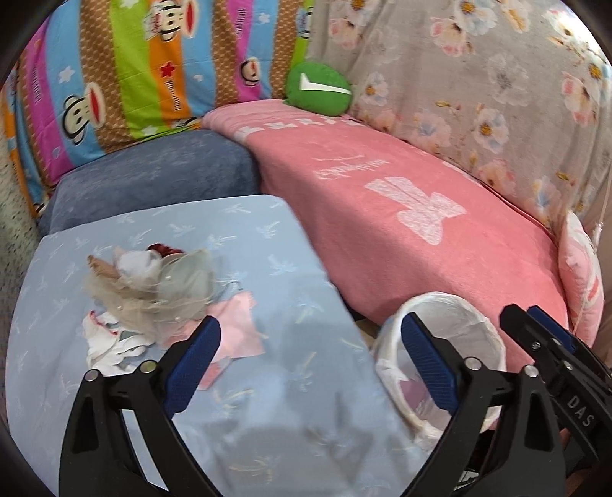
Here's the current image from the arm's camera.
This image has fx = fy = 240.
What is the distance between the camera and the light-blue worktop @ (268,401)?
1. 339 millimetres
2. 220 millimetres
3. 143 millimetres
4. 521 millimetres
2.
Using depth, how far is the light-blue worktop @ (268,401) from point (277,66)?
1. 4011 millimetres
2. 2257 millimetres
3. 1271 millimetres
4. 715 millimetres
3.
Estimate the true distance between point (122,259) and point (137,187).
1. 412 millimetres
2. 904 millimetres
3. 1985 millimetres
1.
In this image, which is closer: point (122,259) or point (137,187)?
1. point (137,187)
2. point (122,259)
2.
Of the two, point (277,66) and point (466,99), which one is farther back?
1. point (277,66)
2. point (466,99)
1.
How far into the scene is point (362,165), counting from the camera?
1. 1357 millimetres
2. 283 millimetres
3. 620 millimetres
3.
